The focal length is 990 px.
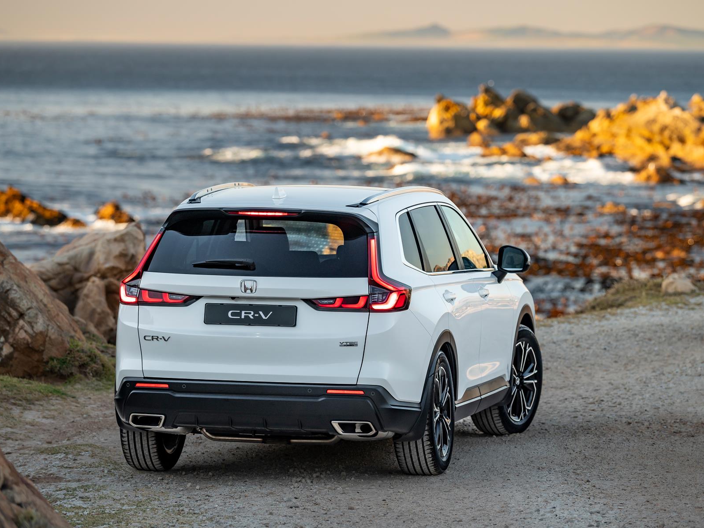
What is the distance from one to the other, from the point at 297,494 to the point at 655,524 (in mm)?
2141

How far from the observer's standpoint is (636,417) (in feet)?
30.7

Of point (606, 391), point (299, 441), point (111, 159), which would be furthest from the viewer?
point (111, 159)

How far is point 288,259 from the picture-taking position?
586 cm

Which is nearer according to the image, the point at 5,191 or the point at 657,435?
the point at 657,435

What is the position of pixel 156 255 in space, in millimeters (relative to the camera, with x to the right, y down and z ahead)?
(-1189, -54, 6032)

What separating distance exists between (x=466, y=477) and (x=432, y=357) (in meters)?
1.07

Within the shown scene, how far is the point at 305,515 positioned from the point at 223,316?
1245mm

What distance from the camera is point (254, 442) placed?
20.3 feet

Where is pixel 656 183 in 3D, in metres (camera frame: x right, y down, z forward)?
(14.03, -3.72, 45.29)

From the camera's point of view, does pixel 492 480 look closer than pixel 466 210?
Yes

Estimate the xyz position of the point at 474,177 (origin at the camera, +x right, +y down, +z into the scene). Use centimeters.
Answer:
(598, -419, 4802)

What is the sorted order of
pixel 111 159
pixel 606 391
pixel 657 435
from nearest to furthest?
1. pixel 657 435
2. pixel 606 391
3. pixel 111 159

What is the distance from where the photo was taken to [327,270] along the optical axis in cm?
581

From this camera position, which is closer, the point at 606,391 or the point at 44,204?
the point at 606,391

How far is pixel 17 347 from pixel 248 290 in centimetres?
575

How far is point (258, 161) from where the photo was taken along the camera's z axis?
183 ft

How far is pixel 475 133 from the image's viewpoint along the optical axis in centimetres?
6933

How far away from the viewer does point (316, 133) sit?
73.7m

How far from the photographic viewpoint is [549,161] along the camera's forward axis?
54.6m

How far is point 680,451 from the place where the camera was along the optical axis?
25.3 feet

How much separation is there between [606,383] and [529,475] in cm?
486

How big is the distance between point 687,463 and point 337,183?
40.9 meters
